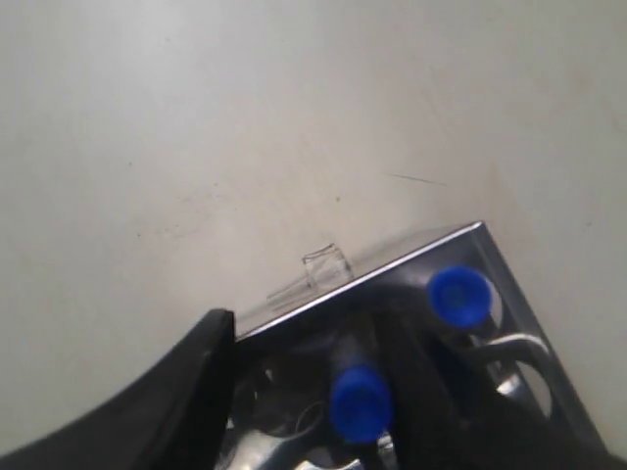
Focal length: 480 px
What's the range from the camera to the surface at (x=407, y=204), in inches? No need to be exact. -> 9 inches.
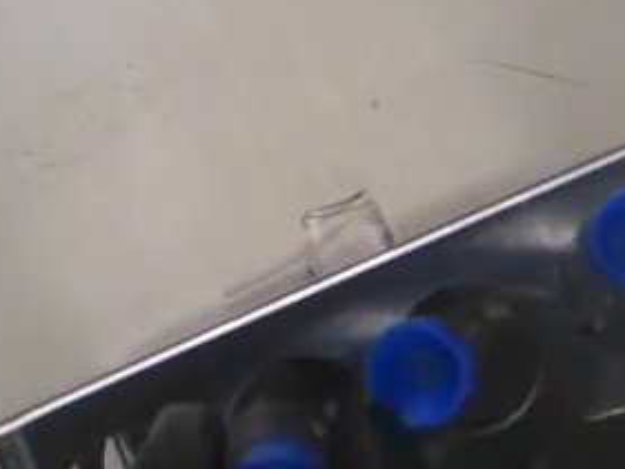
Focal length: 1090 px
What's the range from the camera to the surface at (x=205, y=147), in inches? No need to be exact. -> 10 inches.
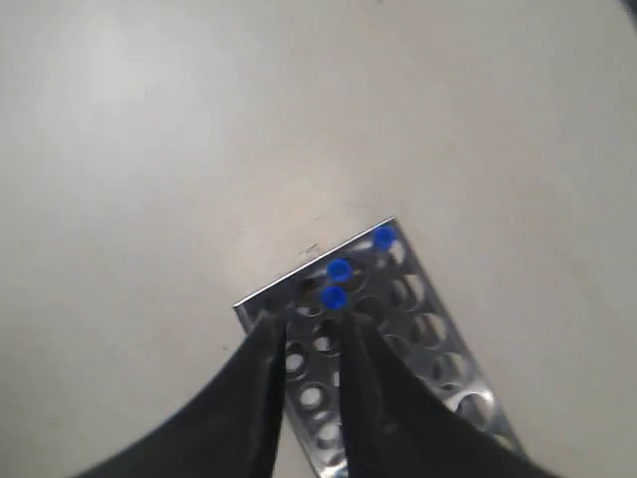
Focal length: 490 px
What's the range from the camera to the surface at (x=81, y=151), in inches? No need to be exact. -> 15 inches.
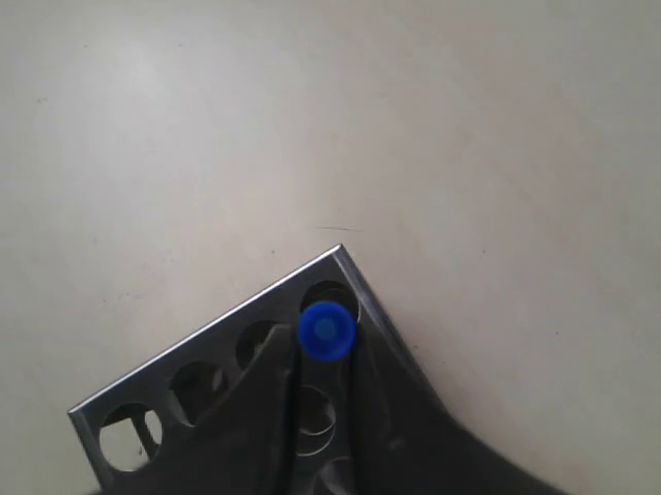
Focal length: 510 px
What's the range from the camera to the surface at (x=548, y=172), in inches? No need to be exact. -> 11 inches.
